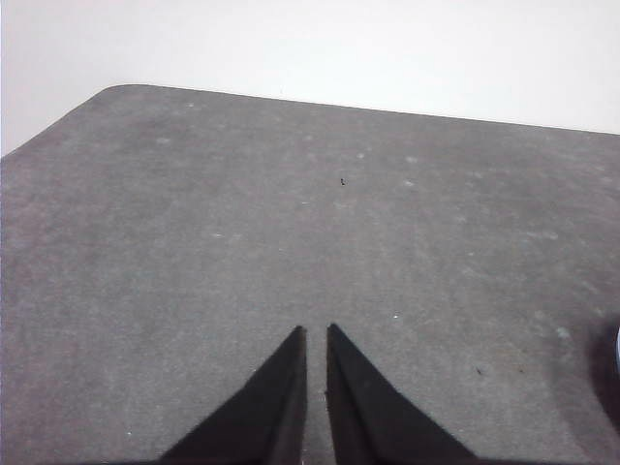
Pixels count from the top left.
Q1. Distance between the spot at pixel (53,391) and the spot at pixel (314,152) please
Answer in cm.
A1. 38.5 cm

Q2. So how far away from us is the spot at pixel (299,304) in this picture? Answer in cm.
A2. 31.0 cm

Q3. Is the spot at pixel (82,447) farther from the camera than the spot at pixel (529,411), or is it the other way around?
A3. the spot at pixel (529,411)

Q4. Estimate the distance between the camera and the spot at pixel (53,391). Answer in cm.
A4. 23.3 cm

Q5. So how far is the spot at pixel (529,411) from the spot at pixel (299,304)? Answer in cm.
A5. 15.4 cm

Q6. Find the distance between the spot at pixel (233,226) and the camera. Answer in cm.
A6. 38.6 cm

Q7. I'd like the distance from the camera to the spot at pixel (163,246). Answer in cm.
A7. 35.1 cm

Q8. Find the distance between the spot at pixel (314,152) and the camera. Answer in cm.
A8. 54.3 cm

